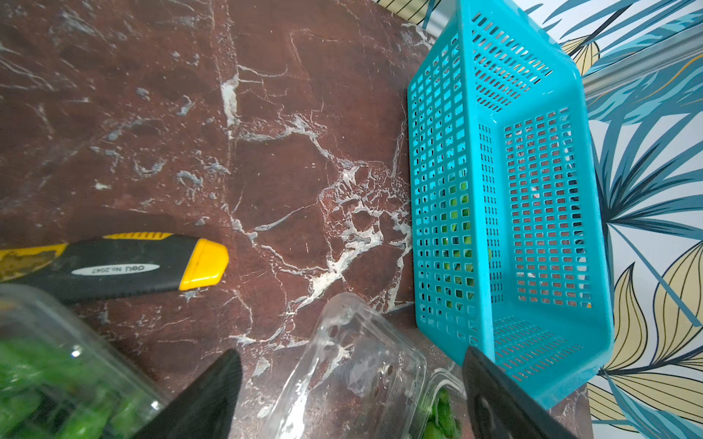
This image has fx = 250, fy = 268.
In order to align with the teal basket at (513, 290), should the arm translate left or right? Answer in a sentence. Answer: Compared with the jaws, the teal basket at (513, 290) is off to the right.
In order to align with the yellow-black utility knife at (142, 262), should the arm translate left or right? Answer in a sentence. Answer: Compared with the jaws, the yellow-black utility knife at (142, 262) is off to the left.
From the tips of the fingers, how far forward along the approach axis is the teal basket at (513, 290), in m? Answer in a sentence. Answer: Counting only the direction the gripper points, the teal basket at (513, 290) is ahead of the jaw tips by 0.223 m.
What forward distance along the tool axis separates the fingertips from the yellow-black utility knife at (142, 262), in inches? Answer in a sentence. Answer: In the gripper's forward direction, the gap from the tips to the yellow-black utility knife at (142, 262) measures 2.3 in.
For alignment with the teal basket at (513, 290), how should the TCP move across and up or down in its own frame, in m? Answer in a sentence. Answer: To center the teal basket at (513, 290) on the tool axis, the gripper moves 0.246 m to the right and 0.169 m down.
